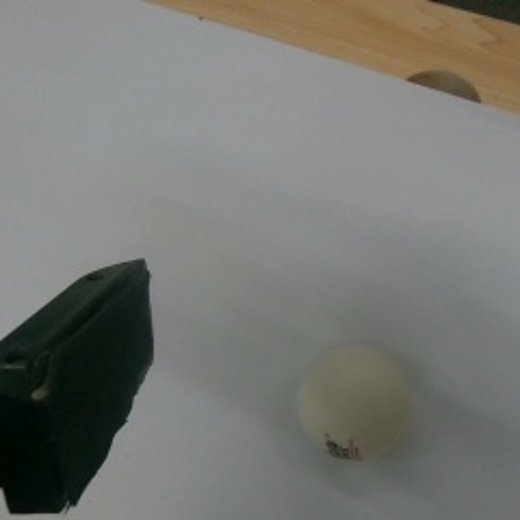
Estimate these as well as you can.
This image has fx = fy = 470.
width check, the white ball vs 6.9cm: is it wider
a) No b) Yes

a) No

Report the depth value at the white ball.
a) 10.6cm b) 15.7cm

b) 15.7cm

